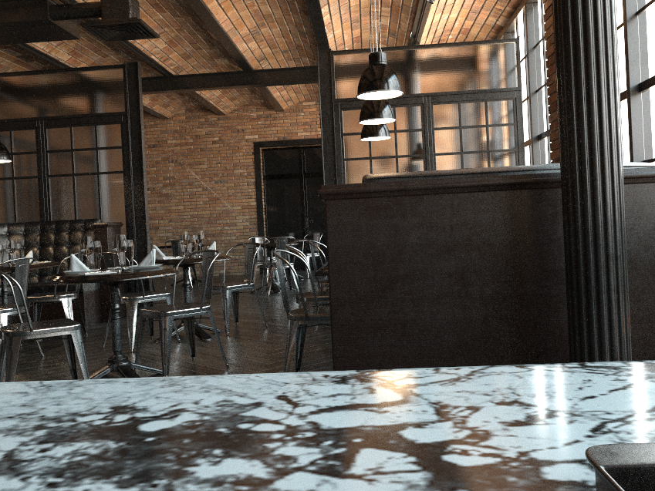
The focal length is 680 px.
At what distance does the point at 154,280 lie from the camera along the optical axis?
14258 mm

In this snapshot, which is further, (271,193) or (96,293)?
(271,193)

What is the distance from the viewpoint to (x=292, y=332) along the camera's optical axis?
4168mm

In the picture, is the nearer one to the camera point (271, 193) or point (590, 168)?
point (590, 168)

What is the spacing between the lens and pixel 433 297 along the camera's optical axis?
8.73 feet

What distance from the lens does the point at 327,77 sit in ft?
26.7

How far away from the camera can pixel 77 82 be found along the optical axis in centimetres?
829

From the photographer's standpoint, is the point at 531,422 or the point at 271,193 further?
the point at 271,193

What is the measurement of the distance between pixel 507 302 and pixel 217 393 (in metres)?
2.35

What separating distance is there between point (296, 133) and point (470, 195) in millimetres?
12304

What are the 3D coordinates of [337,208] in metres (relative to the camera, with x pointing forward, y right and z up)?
(2.67, 0.04, 0.14)

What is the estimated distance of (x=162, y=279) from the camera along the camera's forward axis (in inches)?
576

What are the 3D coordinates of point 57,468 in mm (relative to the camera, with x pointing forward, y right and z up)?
(299, -118, -97)

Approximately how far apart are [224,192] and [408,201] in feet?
40.9

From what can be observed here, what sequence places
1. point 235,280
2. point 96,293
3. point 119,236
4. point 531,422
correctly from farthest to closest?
1. point 235,280
2. point 96,293
3. point 119,236
4. point 531,422

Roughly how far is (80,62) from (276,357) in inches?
264

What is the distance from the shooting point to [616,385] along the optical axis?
40cm

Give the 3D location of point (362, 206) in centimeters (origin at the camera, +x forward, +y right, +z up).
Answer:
(266, 13, 15)

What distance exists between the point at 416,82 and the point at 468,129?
32.4 inches

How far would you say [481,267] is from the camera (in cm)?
265

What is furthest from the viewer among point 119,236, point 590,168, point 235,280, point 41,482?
point 235,280

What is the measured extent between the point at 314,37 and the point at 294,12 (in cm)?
84

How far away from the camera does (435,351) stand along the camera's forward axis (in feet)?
8.75
